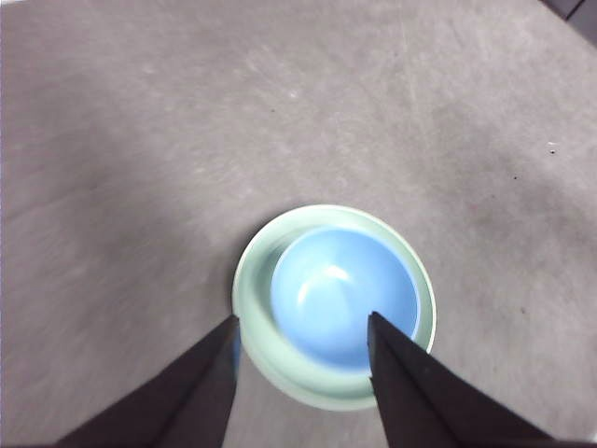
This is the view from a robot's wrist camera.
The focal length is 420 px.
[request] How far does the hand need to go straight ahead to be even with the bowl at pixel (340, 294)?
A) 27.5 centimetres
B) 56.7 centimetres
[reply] A)
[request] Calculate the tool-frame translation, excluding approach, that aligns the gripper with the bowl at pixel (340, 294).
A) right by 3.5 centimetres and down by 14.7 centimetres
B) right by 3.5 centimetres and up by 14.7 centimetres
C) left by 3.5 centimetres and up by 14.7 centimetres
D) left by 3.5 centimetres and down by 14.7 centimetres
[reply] A)
